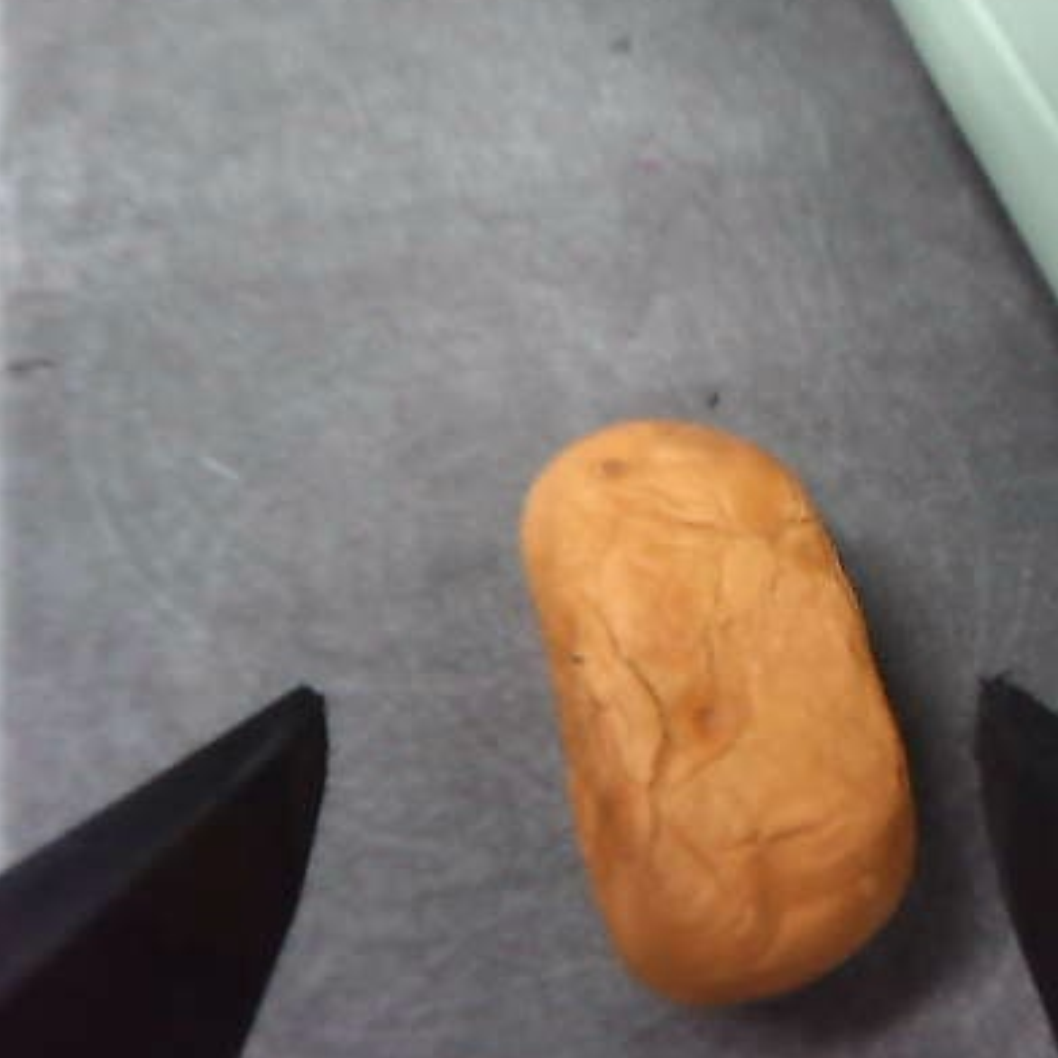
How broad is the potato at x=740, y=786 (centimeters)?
roughly 4.5 centimeters
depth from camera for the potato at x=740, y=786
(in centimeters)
roughly 16.4 centimeters
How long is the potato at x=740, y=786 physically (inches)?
roughly 3.4 inches
